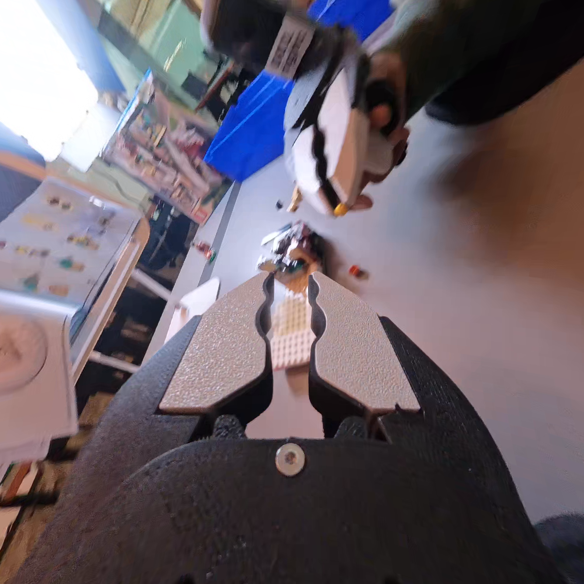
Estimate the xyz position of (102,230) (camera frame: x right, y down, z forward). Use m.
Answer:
(-0.291, -0.095, 0.376)

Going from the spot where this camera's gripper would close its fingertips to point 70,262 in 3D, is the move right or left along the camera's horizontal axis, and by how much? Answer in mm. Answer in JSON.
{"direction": "left", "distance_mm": 299}

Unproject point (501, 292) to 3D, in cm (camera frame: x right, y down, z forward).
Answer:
(15.0, 0.0, 17.5)

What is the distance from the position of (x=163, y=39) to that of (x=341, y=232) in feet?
19.535

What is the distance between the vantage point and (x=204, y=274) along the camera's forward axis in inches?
21.73

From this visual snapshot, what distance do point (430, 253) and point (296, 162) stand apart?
144 millimetres

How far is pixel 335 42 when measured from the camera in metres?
0.172

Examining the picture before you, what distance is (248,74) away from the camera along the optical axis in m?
3.127

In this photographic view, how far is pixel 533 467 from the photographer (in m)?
0.132

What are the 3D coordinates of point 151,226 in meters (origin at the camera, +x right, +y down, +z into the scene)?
(-1.239, -0.578, 2.162)

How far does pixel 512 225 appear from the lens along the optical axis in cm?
18.9

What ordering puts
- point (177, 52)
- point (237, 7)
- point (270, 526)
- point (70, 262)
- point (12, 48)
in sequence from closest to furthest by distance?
point (270, 526) < point (237, 7) < point (70, 262) < point (12, 48) < point (177, 52)

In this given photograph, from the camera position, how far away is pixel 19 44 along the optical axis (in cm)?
44.4

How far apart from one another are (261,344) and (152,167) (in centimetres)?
70.4

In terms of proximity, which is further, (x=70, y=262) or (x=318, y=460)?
(x=70, y=262)

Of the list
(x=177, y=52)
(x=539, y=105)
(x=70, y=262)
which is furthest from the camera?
(x=177, y=52)

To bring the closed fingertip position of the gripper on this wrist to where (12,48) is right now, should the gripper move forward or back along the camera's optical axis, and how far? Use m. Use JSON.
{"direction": "forward", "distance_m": 0.295}

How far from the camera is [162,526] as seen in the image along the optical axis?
0.041m

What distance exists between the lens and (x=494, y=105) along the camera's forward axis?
0.768ft

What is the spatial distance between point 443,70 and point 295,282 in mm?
241

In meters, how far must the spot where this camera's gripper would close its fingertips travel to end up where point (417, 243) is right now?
0.157

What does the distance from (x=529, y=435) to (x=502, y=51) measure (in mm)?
341

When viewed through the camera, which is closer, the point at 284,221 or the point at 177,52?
the point at 284,221

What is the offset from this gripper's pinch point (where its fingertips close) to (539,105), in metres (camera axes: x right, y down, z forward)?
(0.218, -0.155, 0.071)

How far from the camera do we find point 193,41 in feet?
13.463

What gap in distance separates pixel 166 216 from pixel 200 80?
8.465ft
